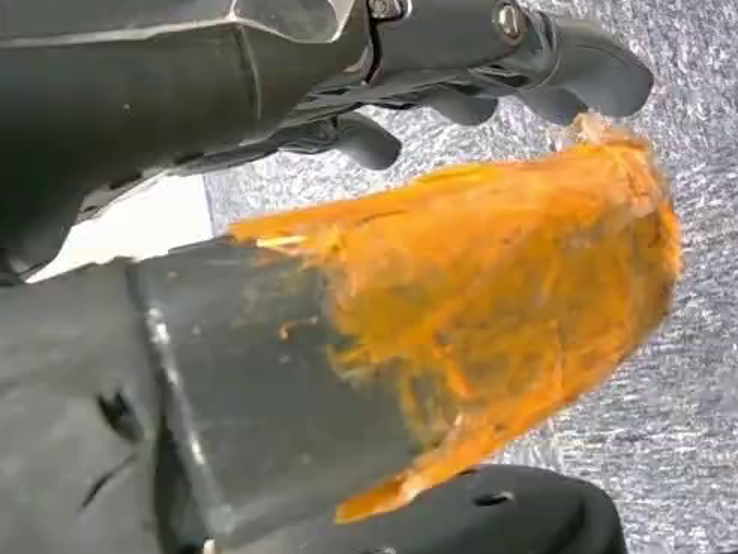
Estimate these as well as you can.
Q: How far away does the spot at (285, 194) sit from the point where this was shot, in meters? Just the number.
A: 1.044
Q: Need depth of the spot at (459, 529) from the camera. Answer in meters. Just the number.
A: 0.124
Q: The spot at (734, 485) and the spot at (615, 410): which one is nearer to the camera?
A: spot at (734, 485)
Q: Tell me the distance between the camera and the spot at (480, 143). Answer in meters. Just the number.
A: 0.725
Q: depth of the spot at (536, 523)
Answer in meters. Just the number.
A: 0.121
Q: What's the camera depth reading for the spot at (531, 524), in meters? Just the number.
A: 0.121
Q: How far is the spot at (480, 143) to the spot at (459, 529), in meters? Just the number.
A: 0.643
